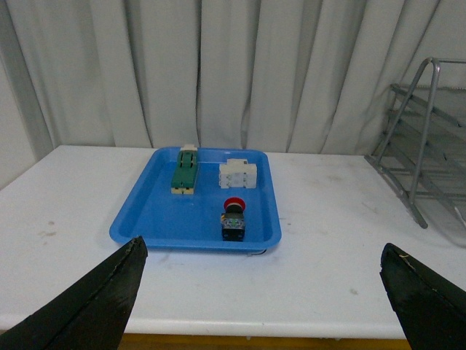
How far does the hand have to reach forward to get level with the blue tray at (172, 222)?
Roughly 32.5 centimetres
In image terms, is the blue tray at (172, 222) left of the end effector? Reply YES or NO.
YES
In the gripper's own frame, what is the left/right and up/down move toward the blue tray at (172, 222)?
Left by 11.4 centimetres and down by 24.8 centimetres
